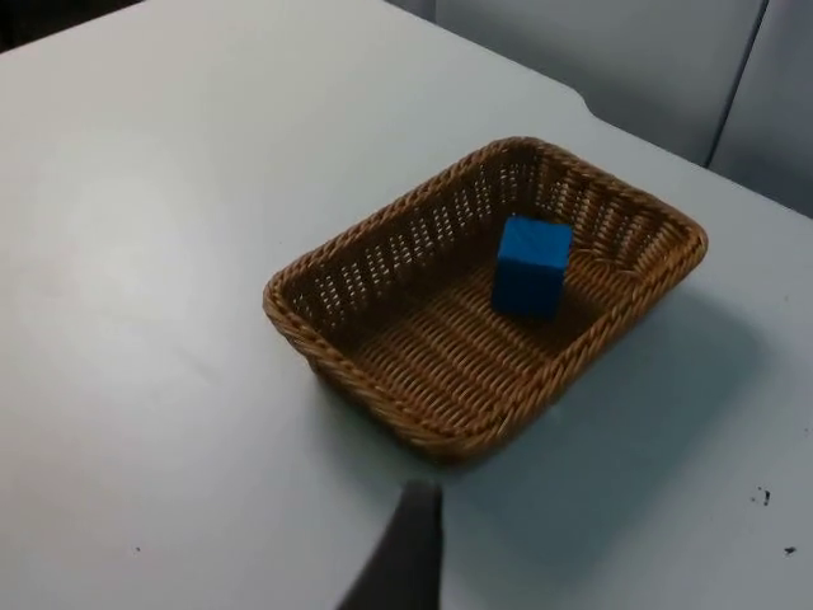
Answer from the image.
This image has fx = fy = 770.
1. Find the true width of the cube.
47 mm
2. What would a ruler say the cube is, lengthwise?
70 mm
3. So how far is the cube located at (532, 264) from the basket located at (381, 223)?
114 mm
